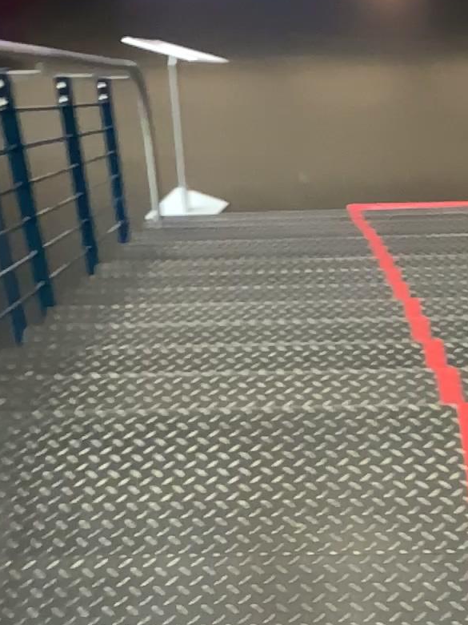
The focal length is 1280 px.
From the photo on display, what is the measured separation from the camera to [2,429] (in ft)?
9.22

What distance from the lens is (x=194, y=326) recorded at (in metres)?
3.74

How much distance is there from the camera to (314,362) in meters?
3.27

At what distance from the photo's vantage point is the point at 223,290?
13.9 ft

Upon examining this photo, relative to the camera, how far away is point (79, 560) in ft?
7.87

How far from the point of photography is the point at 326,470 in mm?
2562

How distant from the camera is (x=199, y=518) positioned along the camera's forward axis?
2.47 m

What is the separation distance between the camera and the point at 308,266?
15.1 ft
